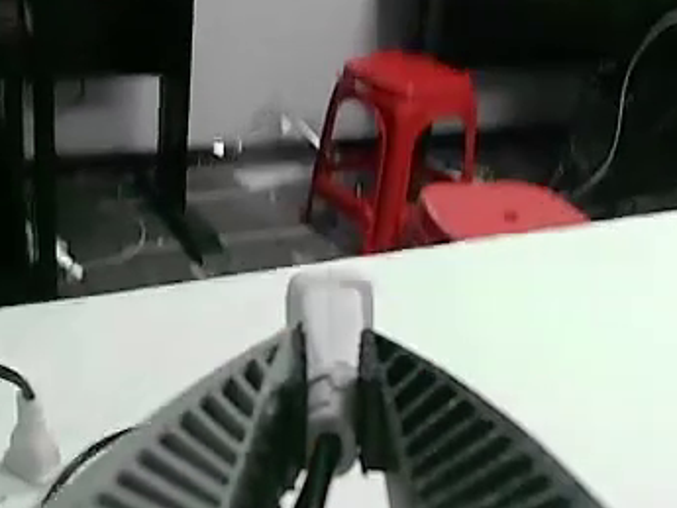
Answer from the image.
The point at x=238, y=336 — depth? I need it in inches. 17.7
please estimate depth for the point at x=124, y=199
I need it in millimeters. 1827
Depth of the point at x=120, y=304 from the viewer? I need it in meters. 0.458
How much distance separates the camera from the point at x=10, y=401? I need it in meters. 0.391
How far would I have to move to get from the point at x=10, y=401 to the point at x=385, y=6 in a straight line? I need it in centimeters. 190.8
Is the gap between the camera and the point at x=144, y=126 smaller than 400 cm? yes
